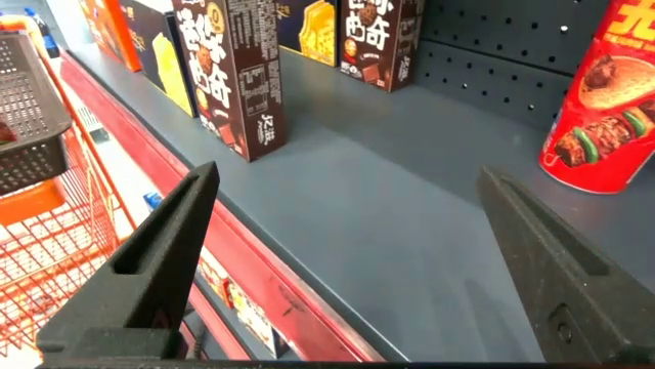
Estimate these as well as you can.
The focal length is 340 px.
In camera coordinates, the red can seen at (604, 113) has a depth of 9.6 inches.
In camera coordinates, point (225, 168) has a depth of 11.9 inches.
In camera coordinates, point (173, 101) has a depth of 15.7 inches.
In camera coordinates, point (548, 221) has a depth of 3.7 inches.
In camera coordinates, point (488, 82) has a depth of 14.2 inches.
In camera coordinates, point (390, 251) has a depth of 9.2 inches.
